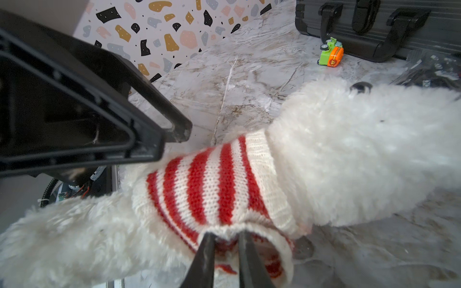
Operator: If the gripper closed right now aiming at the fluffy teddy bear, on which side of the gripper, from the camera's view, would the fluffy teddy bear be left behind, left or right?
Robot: Right.
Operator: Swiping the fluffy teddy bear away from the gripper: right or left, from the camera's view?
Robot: Right.
